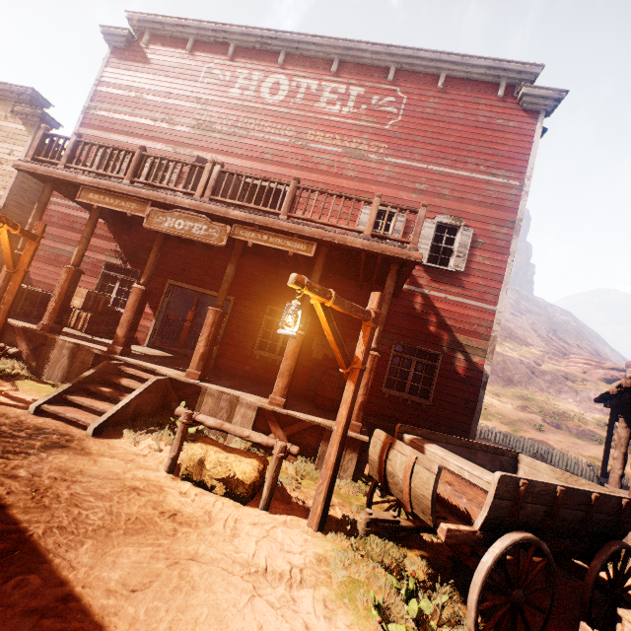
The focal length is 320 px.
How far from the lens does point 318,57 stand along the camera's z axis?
36.9 feet

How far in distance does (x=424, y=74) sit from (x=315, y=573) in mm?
13639

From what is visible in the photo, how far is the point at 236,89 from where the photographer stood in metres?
11.4

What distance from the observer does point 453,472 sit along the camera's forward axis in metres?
3.72

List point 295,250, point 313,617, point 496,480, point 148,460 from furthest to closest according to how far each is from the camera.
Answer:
point 295,250 > point 148,460 > point 496,480 > point 313,617

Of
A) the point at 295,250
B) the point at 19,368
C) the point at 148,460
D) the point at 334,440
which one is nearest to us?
the point at 334,440

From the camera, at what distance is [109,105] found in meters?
11.9

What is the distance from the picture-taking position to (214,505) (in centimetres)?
414

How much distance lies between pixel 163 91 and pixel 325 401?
12693 millimetres

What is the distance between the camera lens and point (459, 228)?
966cm

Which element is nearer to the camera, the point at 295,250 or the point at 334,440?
the point at 334,440

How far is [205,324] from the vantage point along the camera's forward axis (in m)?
7.15

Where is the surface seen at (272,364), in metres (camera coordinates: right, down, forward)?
(-1.31, 1.49, 9.63)

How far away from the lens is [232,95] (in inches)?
449

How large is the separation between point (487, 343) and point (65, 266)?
11.3m

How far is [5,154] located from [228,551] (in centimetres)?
1637

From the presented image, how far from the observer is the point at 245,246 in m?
9.66

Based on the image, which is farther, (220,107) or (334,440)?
(220,107)

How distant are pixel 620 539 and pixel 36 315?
1370 cm

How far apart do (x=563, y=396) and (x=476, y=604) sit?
149 feet

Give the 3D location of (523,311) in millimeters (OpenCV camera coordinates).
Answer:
(44690, -955, 67938)

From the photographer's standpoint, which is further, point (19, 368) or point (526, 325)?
point (526, 325)

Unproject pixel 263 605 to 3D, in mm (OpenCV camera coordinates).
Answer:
(-458, 2570, 2793)
